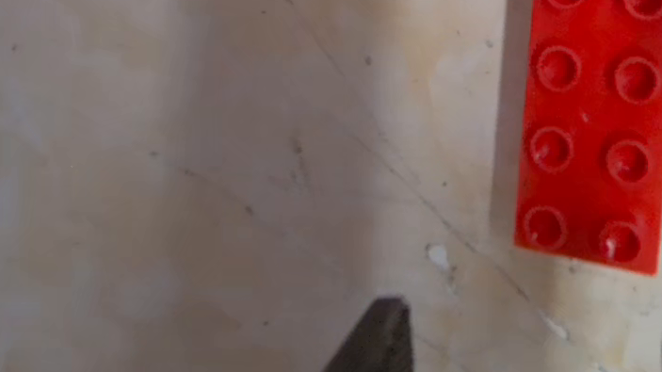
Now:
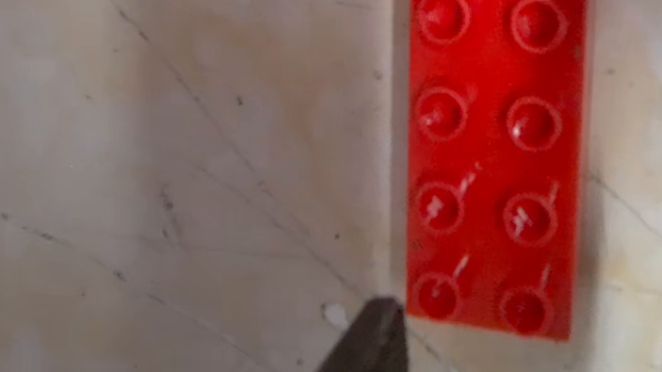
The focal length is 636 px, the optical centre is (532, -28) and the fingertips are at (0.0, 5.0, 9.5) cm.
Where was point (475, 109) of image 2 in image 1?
[587, 66]
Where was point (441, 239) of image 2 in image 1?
[552, 176]
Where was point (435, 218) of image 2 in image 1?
[547, 158]
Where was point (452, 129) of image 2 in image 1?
[567, 82]
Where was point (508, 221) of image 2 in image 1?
[610, 164]
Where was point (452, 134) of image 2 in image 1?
[567, 85]
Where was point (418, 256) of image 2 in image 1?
[528, 193]
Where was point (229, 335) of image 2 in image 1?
[341, 268]
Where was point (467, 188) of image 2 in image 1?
[576, 133]
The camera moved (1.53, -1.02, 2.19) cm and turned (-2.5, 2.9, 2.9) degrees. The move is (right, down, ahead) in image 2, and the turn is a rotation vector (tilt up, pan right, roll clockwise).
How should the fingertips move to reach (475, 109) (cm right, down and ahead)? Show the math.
Match in image 1: (587, 66)
Lens distortion: small
With the camera's turn undone = (587, 66) rotated by (2.5, -2.9, -2.9) degrees = (558, 35)
Parallax in x = 558 − 475 = 83 px
Pixels from centre = 558 − 532 = 26 px
Depth = (focal length × move right − pixels from centre × move ahead) ÷ parallax = (636 × 1.53 − 26 × 2.19) ÷ 83 = (973.08 − 56.94) ÷ 83 = 916.14 ÷ 83 = 11.0 cm
Right of the camera ≈ -1.0 cm
Down from the camera ≈ 2.2 cm
Offset = (right, down, depth) − fingertips = (-1.0, 2.2, 11.0) − (0.0, 5.0, 9.5) = (-1.0, -2.8, 1.5) cm
Between the fingers? no
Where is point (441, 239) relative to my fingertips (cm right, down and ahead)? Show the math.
Match in image 1: (552, 176)
Lens distortion: small
With the camera's turn undone = (552, 176) rotated by (2.5, -2.9, -2.9) degrees = (529, 145)
Parallax in y = 145 − 239 = -94 px
Pixels from centre = 145 − (-28) = 173 px
Depth = (focal length × move down − pixels from centre × move ahead) ÷ parallax = (636 × (-1.02) − 173 × 2.19) ÷ (-94) = (-648.72 − 378.87) ÷ (-94) = -1027.59 ÷ (-94) = 10.9 cm
Right of the camera ≈ -1.6 cm
Down from the camera ≈ 4.3 cm
Offset = (right, down, depth) − fingertips = (-1.6, 4.3, 10.9) − (0.0, 5.0, 9.5) = (-1.6, -0.7, 1.4) cm
Between the fingers? no
